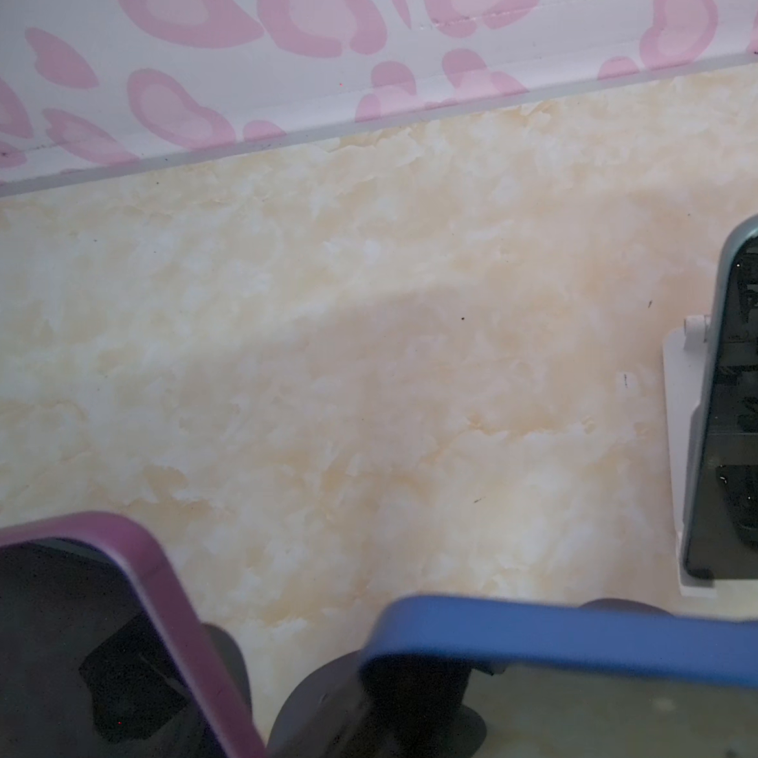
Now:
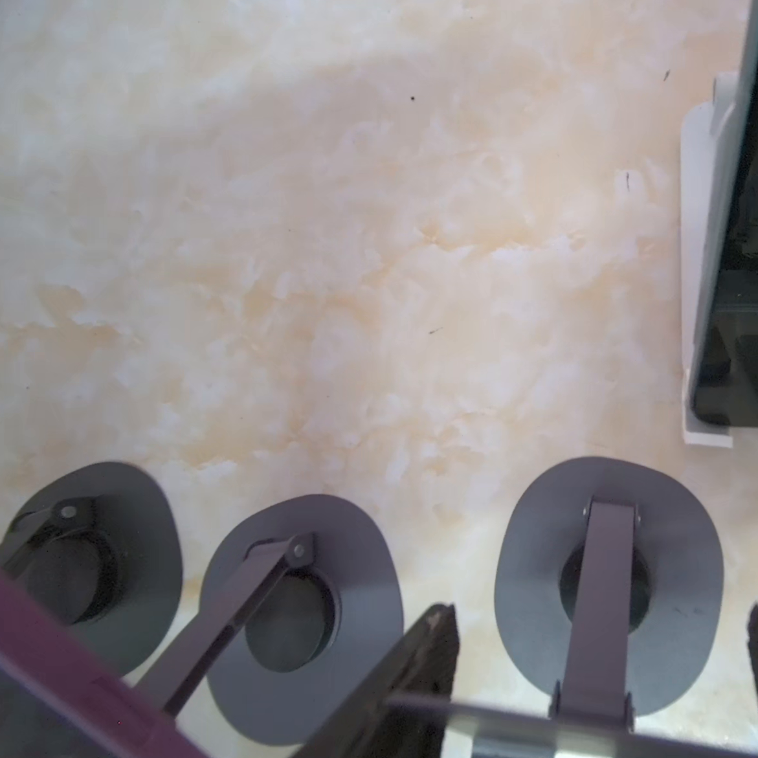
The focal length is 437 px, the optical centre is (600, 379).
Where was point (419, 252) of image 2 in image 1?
[466, 436]
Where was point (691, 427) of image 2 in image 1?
[684, 581]
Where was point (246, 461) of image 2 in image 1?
[316, 619]
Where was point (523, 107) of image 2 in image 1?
[546, 324]
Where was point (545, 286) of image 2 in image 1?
[565, 462]
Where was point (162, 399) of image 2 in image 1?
[245, 565]
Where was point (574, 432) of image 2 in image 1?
[592, 583]
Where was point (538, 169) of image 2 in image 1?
[558, 371]
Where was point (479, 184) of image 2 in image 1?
[513, 382]
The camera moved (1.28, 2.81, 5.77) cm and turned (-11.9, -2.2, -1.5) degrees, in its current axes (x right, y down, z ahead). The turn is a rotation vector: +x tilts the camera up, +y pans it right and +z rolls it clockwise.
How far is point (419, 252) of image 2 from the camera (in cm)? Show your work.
Match in image 1: (466, 436)
Lens distortion: small, but non-square pixels can throw off triangulation
Depth ≈ 18.6 cm
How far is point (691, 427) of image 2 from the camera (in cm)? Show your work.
Match in image 1: (684, 581)
Lens distortion: small, but non-square pixels can throw off triangulation
Depth ≈ 14.3 cm
